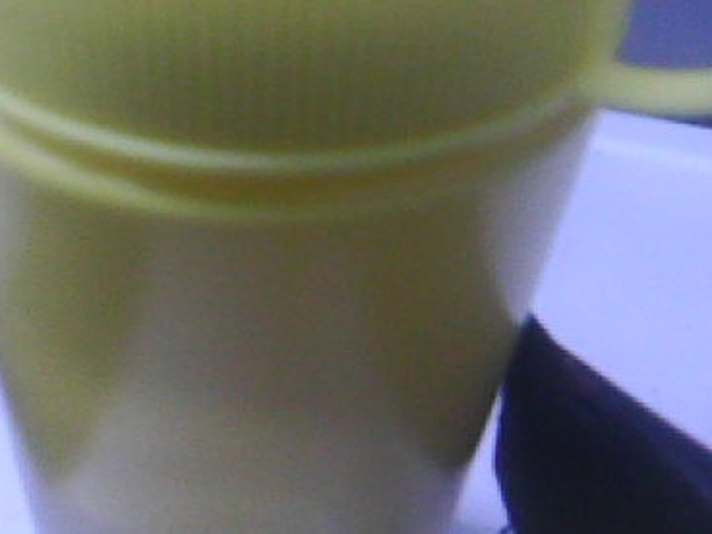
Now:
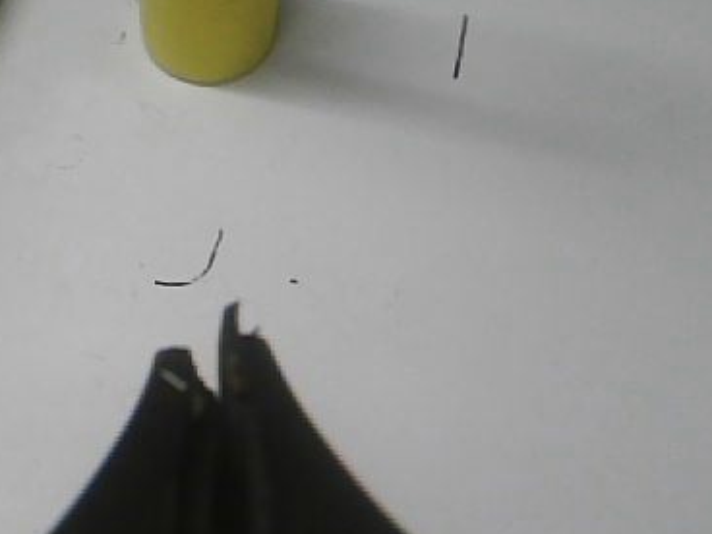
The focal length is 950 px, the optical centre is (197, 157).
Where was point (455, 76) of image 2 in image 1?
out of view
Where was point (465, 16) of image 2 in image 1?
out of view
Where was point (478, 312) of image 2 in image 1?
out of view
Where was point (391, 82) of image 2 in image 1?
out of view
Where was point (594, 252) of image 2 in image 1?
out of view
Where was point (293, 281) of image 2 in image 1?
out of view
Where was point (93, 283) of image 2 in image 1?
out of view
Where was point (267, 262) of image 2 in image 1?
out of view
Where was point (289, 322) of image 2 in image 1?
out of view
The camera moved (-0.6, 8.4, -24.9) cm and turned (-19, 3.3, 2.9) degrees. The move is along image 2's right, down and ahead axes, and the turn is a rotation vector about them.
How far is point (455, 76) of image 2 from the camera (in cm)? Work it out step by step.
Match in image 1: out of view, so can't triangulate
Estimated depth: about 44.2 cm
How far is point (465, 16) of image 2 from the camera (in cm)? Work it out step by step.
Match in image 1: out of view, so can't triangulate
Estimated depth: about 45.8 cm
